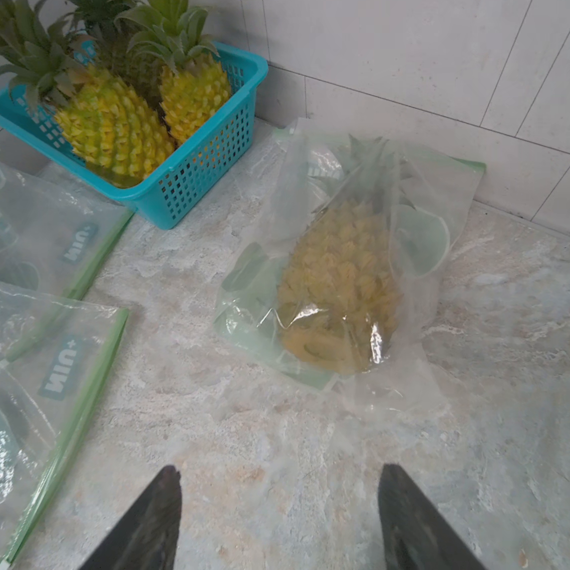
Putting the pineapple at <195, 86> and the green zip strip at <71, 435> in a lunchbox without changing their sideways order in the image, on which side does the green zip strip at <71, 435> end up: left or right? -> Left
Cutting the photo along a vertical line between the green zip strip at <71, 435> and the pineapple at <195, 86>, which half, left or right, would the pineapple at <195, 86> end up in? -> Right
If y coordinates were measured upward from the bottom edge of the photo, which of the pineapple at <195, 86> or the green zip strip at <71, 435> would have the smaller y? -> The green zip strip
